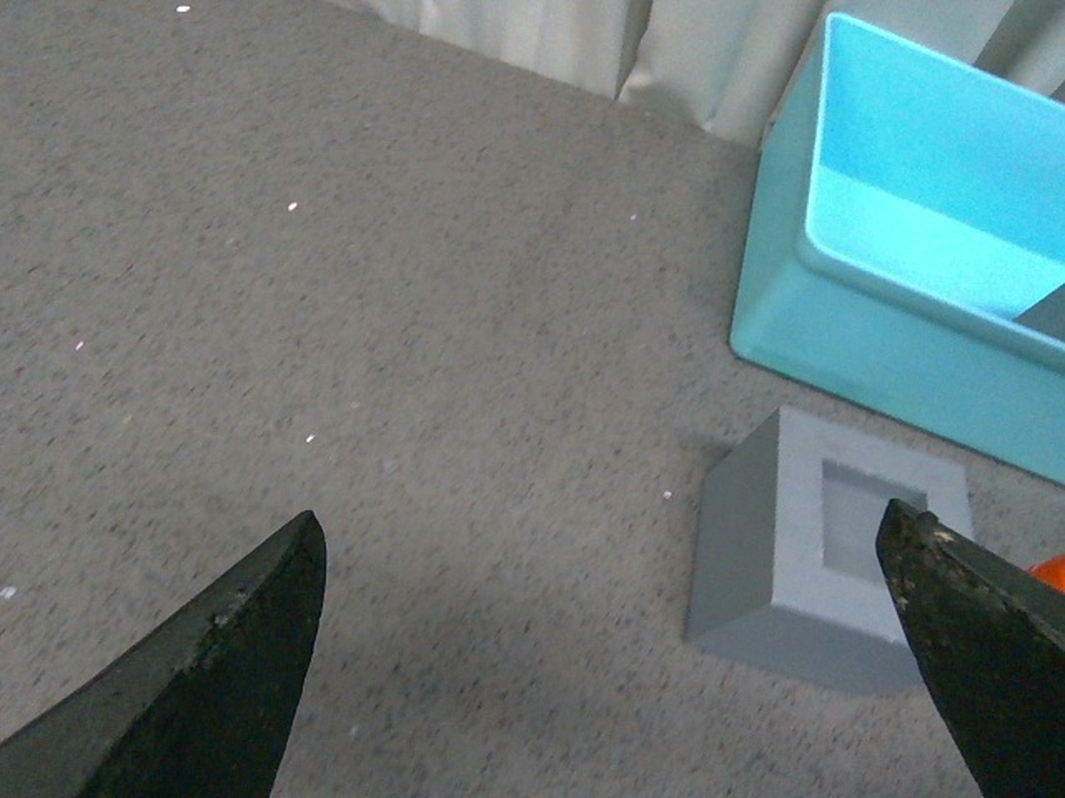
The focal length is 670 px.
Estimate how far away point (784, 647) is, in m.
0.280
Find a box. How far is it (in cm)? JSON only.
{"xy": [907, 231], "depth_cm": 51.1}
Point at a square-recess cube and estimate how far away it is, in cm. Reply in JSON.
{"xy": [789, 591], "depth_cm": 24.9}
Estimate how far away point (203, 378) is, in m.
0.326
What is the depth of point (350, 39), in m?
0.491
